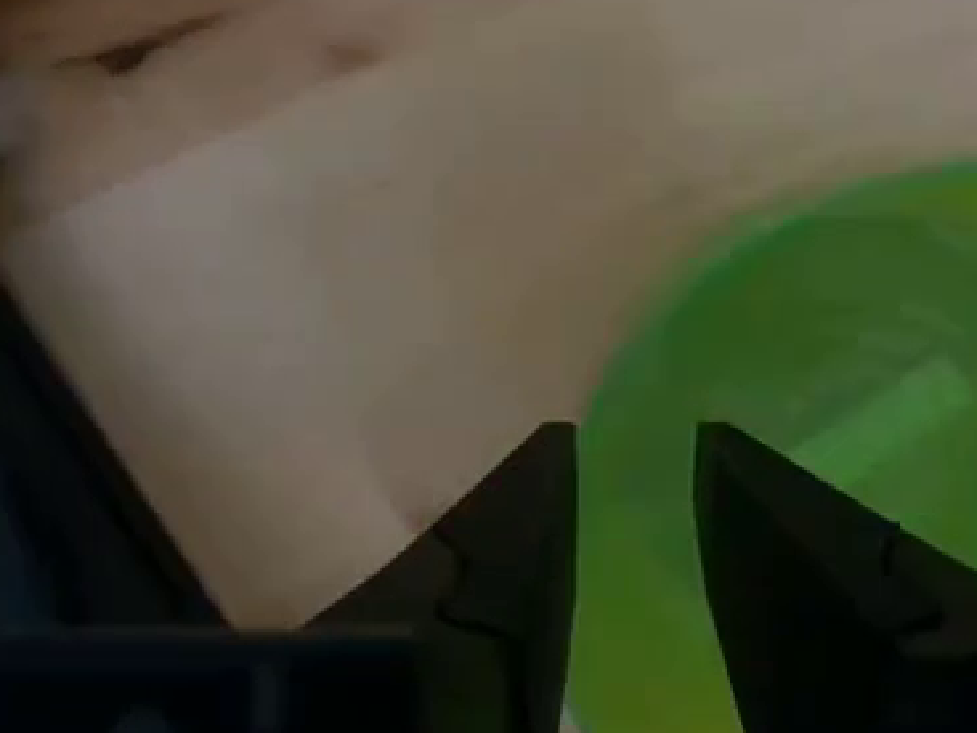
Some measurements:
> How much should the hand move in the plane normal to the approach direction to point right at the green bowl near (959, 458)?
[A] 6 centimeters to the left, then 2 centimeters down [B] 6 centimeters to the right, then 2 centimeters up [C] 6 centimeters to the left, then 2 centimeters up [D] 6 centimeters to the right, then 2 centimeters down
[D] 6 centimeters to the right, then 2 centimeters down
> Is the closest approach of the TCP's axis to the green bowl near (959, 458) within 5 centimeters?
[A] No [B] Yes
[A] No
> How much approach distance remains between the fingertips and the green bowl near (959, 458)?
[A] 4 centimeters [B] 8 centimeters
[A] 4 centimeters
